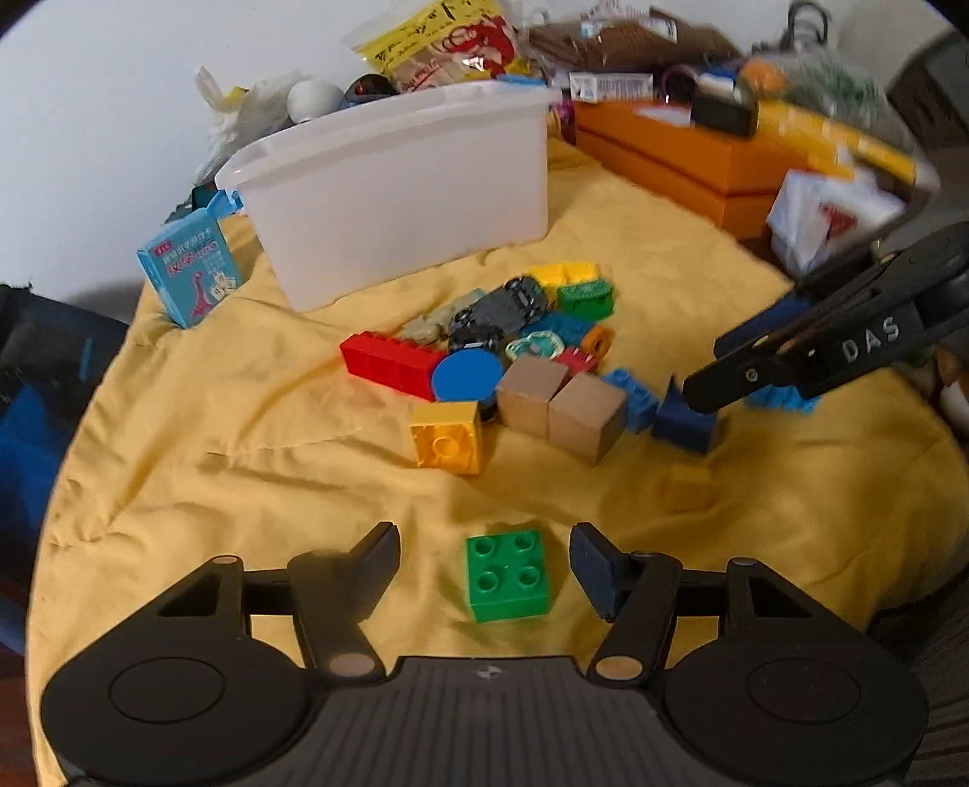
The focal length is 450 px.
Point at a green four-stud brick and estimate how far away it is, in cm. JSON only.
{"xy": [507, 576], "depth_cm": 16.9}
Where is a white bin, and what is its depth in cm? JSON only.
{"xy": [400, 194], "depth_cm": 30.8}
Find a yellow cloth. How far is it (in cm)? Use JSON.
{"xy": [243, 424], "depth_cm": 26.6}
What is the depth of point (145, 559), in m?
0.207
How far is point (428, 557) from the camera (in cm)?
19.9
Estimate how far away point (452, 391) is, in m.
0.239
